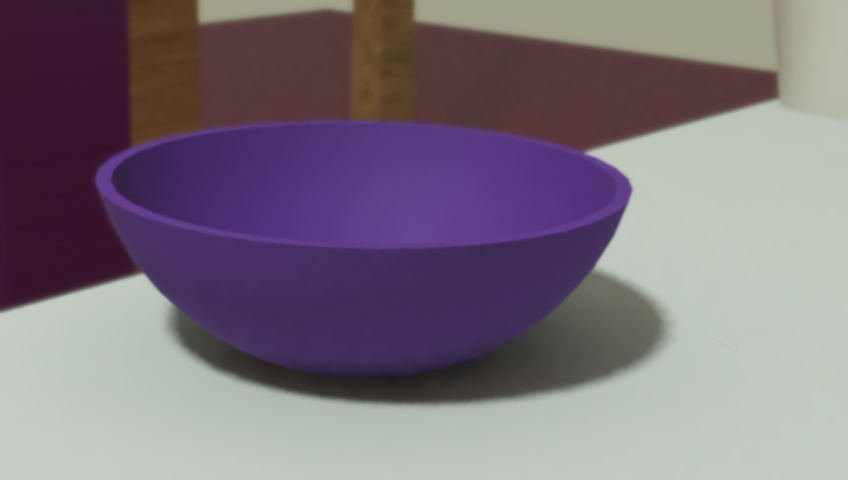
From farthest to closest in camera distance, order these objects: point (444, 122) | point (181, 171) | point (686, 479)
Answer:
point (444, 122), point (181, 171), point (686, 479)

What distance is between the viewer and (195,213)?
1.077ft

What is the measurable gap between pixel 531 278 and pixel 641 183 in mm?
192

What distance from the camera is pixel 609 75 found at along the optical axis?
5.162 meters

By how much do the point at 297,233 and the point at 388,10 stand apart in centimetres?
244.8

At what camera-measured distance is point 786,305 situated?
34.2cm

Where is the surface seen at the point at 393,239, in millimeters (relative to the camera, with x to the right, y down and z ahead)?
(-7, 0, 345)

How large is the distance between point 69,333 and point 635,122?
4.138 metres

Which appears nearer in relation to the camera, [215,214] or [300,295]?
[300,295]

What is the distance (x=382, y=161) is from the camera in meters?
0.352

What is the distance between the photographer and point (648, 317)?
33.1 cm

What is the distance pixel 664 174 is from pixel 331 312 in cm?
22.6

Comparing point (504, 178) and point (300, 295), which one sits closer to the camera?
point (300, 295)

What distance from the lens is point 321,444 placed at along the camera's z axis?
25.9 cm

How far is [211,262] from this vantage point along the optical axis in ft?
0.856

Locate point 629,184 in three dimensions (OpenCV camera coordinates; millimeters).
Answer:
(42, -11, 301)

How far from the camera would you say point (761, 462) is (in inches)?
10.13

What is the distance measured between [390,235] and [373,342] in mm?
81

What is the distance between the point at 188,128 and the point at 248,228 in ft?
7.915

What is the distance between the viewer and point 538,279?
0.884ft

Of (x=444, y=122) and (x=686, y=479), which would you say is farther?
(x=444, y=122)

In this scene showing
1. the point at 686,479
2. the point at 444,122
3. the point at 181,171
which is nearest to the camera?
the point at 686,479

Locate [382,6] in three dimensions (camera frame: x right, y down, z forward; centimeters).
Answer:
(-7.6, -43.0, 273.8)
